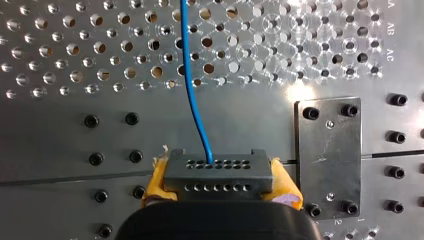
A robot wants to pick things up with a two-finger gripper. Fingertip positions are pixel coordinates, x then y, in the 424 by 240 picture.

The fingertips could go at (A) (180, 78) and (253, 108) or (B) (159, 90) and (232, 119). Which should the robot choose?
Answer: B

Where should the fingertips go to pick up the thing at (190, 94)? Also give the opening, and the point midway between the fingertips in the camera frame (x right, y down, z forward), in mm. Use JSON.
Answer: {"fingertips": [[160, 111], [229, 97]], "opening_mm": 44, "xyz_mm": [-12, -15, 190]}

